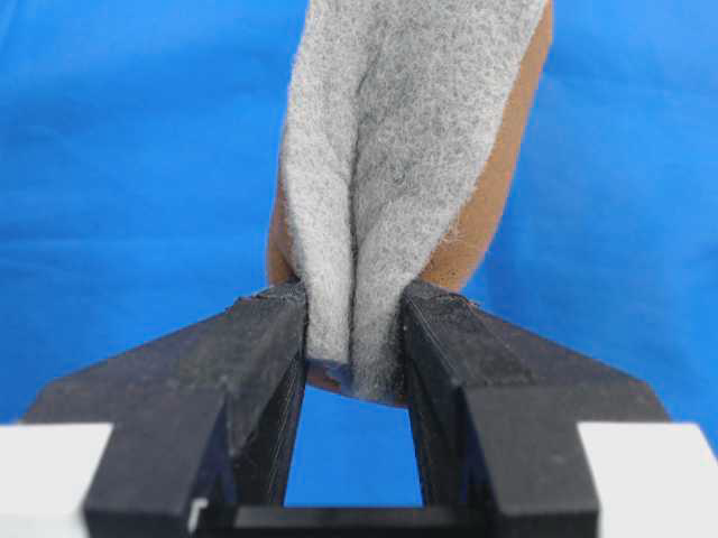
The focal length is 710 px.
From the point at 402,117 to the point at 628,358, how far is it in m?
0.247

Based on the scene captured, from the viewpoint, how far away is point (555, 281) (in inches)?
14.18

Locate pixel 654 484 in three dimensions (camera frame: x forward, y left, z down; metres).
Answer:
(0.070, -0.030, 0.022)

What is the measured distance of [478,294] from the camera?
14.11 inches

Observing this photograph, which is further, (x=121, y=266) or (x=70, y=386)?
(x=121, y=266)

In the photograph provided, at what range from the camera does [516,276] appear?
14.25 inches

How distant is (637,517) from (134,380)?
0.062 meters

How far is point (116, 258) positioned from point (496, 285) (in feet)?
0.643

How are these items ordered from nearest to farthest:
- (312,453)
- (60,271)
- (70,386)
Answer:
(70,386)
(312,453)
(60,271)

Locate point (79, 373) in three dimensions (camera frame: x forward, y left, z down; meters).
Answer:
(0.096, 0.036, 0.015)

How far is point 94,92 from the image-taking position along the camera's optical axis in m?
0.413

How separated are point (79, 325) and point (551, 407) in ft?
1.029

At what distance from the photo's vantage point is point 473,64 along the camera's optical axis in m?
0.136

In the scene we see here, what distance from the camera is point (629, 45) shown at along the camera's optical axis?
1.389 ft

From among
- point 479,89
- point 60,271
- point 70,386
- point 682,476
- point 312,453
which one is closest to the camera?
point 682,476

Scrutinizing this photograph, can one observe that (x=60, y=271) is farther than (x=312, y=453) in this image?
Yes

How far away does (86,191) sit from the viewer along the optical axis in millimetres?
387

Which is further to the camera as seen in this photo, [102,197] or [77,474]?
[102,197]

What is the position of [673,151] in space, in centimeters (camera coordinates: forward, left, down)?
(39.1, -18.0, -6.2)

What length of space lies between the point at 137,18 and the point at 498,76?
1.170ft

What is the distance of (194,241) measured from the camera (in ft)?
1.228

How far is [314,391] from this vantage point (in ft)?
1.113

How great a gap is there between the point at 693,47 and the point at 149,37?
1.067 ft
